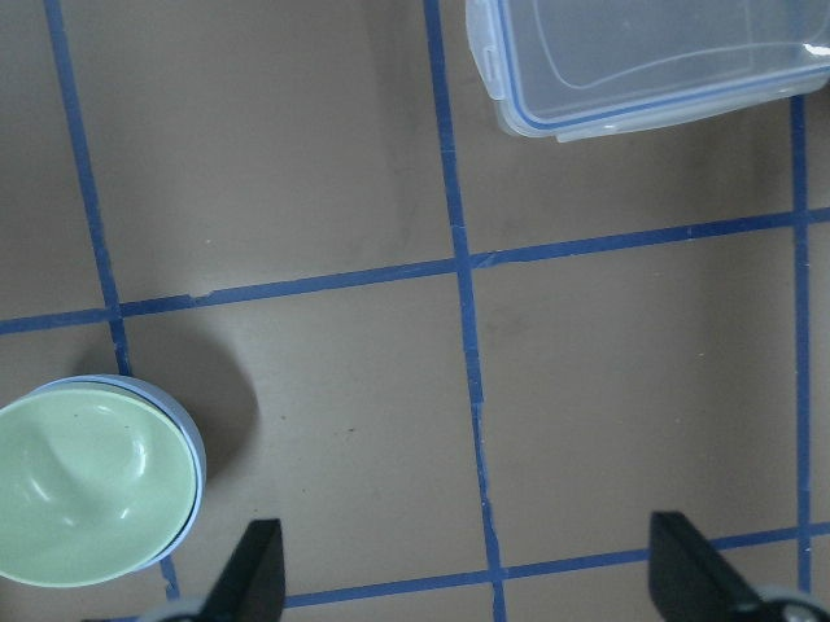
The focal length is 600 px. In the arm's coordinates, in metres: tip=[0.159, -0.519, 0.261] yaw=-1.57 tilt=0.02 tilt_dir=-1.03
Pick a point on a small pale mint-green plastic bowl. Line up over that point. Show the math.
Small pale mint-green plastic bowl: pixel (96, 465)
Going straight down, the gripper lands at: (429, 354)
Offset right in the picture ≈ -0.236 m
Offset up in the picture ≈ -0.072 m
Picture right, in the arm's axes = (cos(yaw), sin(yaw)) = (cos(-1.57), sin(-1.57)) = (0.001, -1.000)
Picture up, in the arm's axes = (-sin(yaw), cos(yaw)) = (1.000, 0.001)
Move = offset right * picture right + offset up * picture up = -0.236 * (0.001, -1.000) + (-0.072) * (1.000, 0.001) = (-0.072, 0.236) m
New position = tip + move = (0.159, -0.519) + (-0.072, 0.236) = (0.087, -0.283) m
Length of the move = sqrt((-0.072)^2 + 0.236^2) = 0.247 m
Lined up to begin with (within 0.02 m)? 0.247 >= 0.02, so no
